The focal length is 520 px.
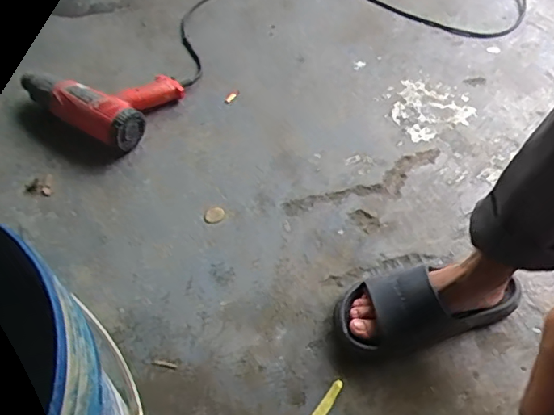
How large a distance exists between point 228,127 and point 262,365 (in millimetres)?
447

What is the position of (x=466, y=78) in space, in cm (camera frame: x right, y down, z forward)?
(39.0, -26.5, 106.4)

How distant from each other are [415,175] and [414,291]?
0.28 meters

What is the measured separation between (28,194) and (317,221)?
0.46 m

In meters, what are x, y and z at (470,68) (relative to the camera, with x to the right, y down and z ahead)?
(0.406, -0.292, 1.084)

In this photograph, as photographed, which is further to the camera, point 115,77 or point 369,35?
point 369,35

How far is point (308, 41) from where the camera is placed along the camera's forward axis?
1.11 meters

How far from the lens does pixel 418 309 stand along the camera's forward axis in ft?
2.29

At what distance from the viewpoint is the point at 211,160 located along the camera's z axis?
885mm

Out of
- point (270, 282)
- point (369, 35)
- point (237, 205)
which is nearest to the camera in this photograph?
point (270, 282)

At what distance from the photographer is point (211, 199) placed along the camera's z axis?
843 millimetres

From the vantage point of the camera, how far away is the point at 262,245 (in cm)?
81.0

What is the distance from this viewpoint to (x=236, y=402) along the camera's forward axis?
2.194 feet

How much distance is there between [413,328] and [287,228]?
25.0cm

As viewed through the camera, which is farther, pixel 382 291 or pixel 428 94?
pixel 428 94

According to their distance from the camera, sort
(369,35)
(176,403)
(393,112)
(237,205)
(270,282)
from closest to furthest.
1. (176,403)
2. (270,282)
3. (237,205)
4. (393,112)
5. (369,35)

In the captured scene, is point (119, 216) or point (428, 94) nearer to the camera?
point (119, 216)

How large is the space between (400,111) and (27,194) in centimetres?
68.3

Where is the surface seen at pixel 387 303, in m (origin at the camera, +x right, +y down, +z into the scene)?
(0.151, 0.131, 0.706)

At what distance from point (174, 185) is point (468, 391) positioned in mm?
536

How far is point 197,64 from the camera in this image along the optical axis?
1034mm

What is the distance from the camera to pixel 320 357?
2.318 feet

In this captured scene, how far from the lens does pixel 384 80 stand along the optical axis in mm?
1055
